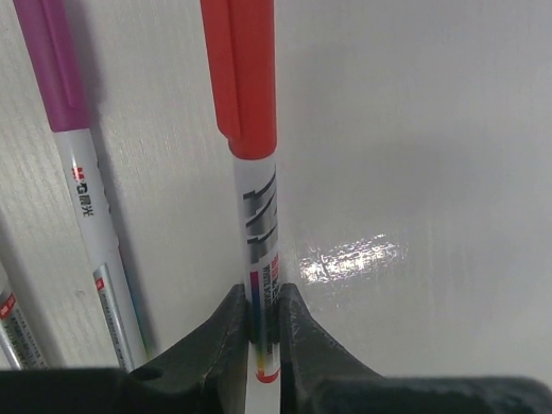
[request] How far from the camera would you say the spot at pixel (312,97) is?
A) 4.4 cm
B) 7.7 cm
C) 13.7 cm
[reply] C
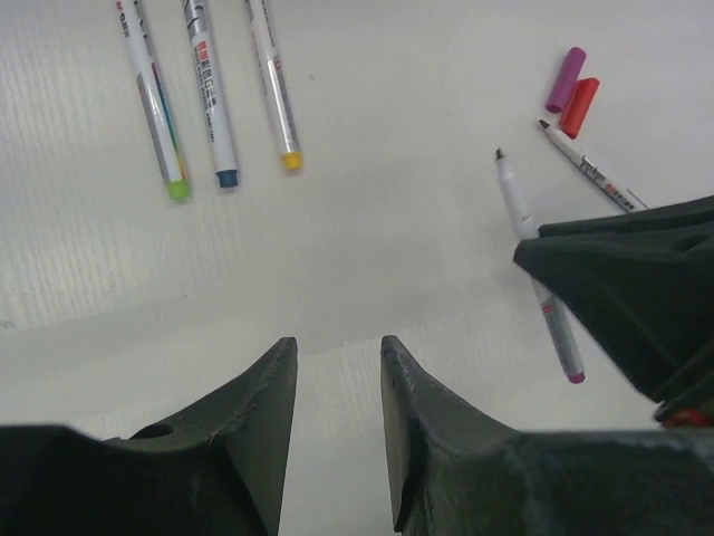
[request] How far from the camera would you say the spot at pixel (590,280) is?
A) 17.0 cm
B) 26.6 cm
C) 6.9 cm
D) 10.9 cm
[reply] A
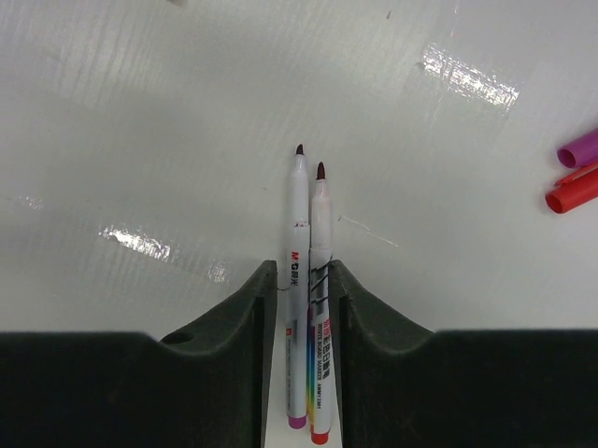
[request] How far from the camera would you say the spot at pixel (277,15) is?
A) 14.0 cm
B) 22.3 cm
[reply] A
